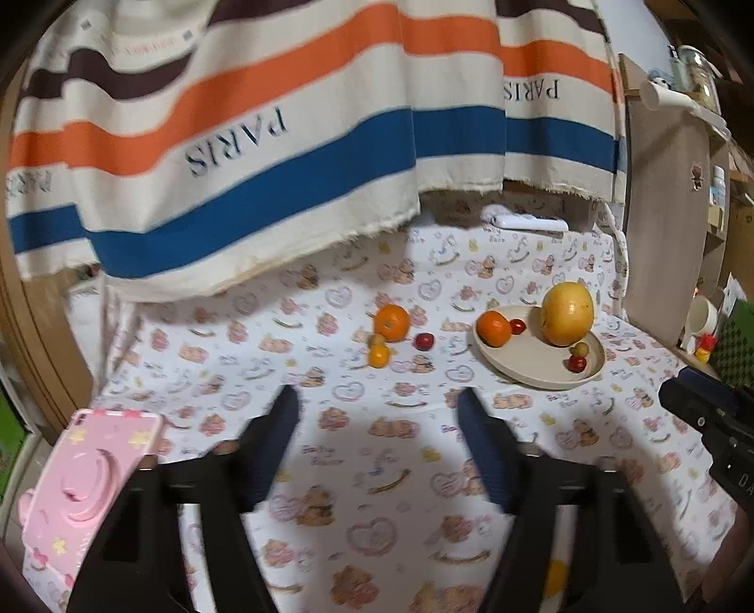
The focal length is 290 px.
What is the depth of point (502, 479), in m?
0.070
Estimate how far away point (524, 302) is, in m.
0.459
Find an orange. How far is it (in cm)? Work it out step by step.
Position in the image: (493, 328)
Endpoints: (482, 340), (505, 317)
Span in the image = √((505 − 482)² + (340 − 317)²) = 33 px
Physical span ≈ 4.2 cm
Distance from the camera = focal length × physical span ÷ span in the image = 290 × 4.2 ÷ 33 = 36.9 cm
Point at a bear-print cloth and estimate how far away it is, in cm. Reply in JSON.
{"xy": [375, 516], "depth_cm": 17.9}
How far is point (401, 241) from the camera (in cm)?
37.8
